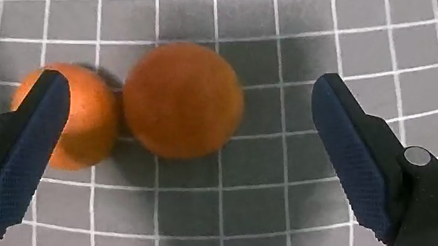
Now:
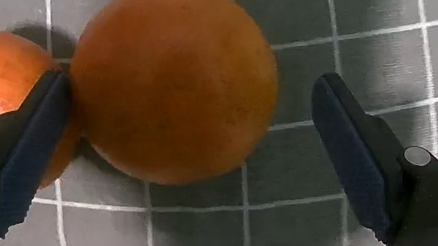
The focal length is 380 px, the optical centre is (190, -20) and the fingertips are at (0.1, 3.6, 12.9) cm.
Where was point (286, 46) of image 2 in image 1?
[250, 87]
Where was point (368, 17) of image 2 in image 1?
[304, 73]
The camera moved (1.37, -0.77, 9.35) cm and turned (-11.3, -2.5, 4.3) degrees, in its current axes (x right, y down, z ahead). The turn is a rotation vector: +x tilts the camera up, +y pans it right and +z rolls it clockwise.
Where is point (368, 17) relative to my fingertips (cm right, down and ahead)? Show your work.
Same point in image 1: (304, 73)
Lens distortion: too large to triangulate
Estimated depth ≈ 14.1 cm
Right of the camera ≈ 7.2 cm
Down from the camera ≈ 1.5 cm
Offset = (right, down, depth) - fingertips = (7.2, 1.5, 14.1) - (0.1, 3.6, 12.9) = (7.1, -2.1, 1.2) cm
Is that point where the fingertips would close? no
